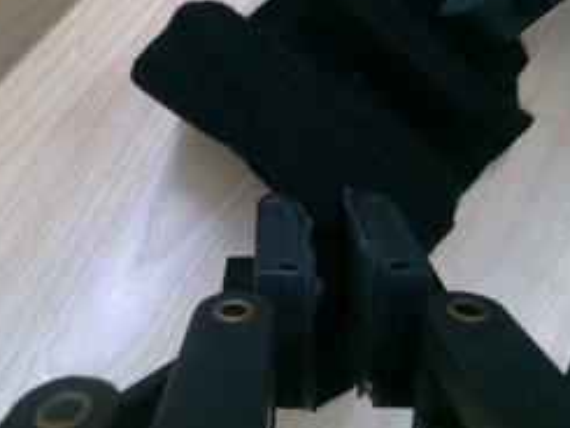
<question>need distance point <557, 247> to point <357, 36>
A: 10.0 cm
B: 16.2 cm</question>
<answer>A</answer>
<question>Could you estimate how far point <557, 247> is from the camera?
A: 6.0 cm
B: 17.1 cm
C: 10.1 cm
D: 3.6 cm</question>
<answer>B</answer>
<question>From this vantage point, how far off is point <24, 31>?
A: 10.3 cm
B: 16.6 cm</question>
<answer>B</answer>
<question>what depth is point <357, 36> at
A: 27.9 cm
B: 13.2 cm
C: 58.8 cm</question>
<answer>B</answer>
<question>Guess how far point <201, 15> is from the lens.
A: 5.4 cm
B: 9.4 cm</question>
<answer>B</answer>
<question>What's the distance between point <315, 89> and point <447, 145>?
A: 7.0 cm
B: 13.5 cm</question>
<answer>A</answer>
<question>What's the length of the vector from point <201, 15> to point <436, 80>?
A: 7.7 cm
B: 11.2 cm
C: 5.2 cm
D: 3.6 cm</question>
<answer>A</answer>
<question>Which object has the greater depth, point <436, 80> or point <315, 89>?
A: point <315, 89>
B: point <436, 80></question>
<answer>B</answer>
